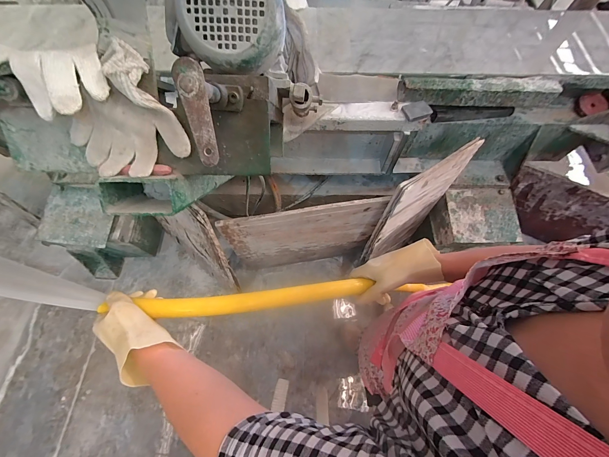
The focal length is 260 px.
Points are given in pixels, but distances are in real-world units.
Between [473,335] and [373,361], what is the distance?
313 millimetres

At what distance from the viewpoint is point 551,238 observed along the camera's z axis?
4.515ft

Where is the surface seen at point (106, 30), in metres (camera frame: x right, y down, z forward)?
(-0.236, -0.235, 0.311)

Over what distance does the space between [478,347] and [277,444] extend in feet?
0.594

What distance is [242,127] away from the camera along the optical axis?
35.4cm

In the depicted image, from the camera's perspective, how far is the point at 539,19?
87.9 cm

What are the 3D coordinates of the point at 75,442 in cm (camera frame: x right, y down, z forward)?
(-90.4, 84.4, 103.2)

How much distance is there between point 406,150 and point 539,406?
101.1 cm

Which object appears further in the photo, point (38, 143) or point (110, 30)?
point (38, 143)

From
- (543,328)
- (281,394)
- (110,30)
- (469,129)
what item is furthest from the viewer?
(469,129)

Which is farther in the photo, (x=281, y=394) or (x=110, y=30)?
(x=281, y=394)

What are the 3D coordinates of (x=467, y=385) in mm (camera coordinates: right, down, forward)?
(118, 113, 189)

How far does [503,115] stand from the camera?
899 millimetres

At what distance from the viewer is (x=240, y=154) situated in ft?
1.200

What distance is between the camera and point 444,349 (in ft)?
0.724

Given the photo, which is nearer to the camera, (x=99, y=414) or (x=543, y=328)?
(x=543, y=328)

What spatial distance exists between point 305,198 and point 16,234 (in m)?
1.548

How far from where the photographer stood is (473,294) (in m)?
0.292

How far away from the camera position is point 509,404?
16.1 centimetres

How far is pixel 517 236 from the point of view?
101.0cm

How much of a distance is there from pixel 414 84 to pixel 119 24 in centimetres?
71.6

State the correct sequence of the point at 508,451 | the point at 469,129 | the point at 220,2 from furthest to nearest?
the point at 469,129, the point at 220,2, the point at 508,451

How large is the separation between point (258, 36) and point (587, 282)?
1.468ft
